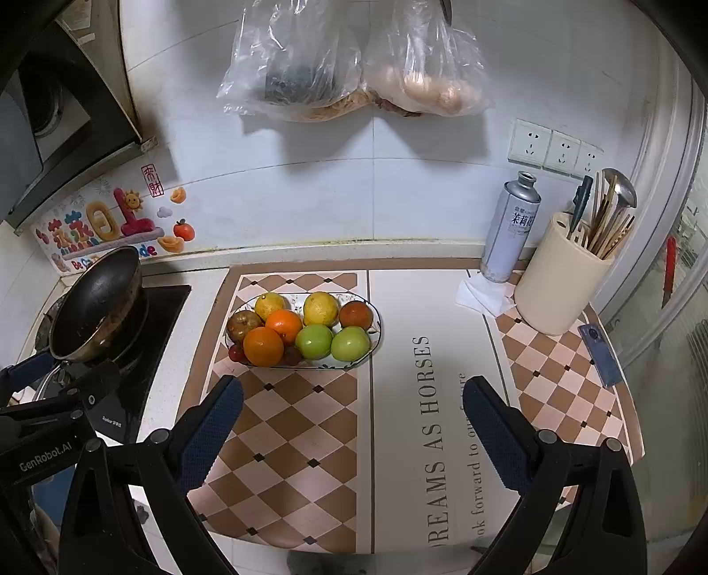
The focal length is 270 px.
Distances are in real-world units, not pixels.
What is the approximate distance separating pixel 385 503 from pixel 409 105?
0.546m

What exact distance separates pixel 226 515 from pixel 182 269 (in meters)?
0.595

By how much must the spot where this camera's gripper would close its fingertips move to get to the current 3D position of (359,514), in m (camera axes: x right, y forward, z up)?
(0.008, 0.157, -0.253)

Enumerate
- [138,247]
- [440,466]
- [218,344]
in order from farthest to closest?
[138,247]
[218,344]
[440,466]

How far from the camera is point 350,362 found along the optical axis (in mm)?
422

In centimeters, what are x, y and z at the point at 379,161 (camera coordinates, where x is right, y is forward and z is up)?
(4.9, 45.2, 25.3)

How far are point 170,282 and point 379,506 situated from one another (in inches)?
27.14

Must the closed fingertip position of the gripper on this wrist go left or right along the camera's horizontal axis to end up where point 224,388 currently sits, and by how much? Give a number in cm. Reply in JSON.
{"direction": "left", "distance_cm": 5.1}

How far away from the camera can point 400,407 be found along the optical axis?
1.290 feet

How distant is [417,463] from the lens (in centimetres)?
33.3

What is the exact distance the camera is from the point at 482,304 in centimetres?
50.6

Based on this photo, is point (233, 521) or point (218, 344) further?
point (218, 344)

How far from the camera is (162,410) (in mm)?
385

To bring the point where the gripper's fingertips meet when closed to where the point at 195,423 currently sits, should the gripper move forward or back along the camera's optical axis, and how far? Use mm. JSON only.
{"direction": "back", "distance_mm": 55}

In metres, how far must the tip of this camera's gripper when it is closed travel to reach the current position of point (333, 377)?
0.317

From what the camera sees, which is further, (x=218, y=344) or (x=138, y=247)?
(x=138, y=247)

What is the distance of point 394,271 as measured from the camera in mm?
589

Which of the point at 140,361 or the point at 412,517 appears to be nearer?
the point at 412,517

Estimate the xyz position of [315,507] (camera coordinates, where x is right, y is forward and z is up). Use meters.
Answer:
(-0.051, 0.294, -0.285)

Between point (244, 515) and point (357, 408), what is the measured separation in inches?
9.71

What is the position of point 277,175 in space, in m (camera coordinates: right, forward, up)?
(-0.143, 0.471, 0.238)

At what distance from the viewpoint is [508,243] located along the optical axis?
476 millimetres

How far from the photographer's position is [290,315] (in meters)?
0.445

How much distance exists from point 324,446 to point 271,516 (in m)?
0.137

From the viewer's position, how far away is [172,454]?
0.060 meters

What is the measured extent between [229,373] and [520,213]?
604mm

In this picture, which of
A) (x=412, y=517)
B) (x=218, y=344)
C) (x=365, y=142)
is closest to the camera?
(x=412, y=517)
